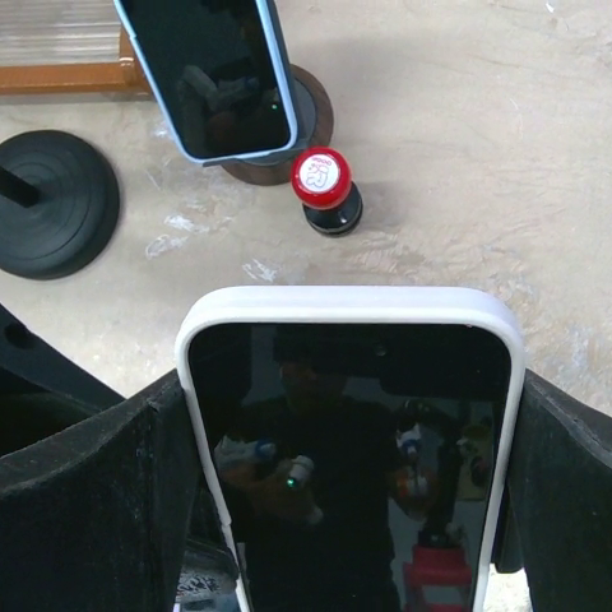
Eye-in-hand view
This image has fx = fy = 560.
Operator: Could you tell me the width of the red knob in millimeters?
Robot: 34 millimetres.
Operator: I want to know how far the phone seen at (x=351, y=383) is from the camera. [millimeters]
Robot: 121 millimetres.
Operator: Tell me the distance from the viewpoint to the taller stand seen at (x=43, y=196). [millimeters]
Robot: 393 millimetres.
